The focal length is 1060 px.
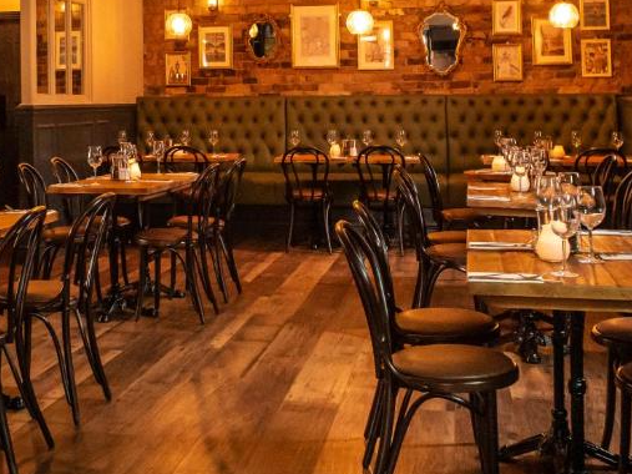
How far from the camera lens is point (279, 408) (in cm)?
453

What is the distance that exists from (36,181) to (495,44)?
20.4 ft

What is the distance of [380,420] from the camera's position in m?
3.59

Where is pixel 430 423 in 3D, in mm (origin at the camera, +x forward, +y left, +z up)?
(4366, -453, -744)

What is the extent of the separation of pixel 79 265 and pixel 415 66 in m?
7.22

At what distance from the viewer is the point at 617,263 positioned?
3.52 meters

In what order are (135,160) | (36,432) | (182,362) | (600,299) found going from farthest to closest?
(135,160) → (182,362) → (36,432) → (600,299)

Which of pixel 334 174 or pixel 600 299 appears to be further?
pixel 334 174

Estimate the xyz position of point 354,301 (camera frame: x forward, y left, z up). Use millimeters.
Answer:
(7015, -246, -416)

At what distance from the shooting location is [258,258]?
356 inches

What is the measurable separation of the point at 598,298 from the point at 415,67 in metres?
8.31

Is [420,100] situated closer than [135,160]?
No

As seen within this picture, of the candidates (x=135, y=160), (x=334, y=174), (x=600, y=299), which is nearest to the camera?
(x=600, y=299)

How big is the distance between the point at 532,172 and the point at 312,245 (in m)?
3.85

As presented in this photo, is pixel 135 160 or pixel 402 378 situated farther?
pixel 135 160

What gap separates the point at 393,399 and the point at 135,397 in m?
1.68

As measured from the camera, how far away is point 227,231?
754 cm

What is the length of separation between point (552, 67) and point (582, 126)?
27.1 inches

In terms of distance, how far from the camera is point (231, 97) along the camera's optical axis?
11.3 metres

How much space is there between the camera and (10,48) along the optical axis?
10132 mm

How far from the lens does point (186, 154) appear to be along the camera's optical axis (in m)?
10.2

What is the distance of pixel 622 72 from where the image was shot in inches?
431

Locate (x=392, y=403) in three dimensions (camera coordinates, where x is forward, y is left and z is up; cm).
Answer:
(334, -23, -51)
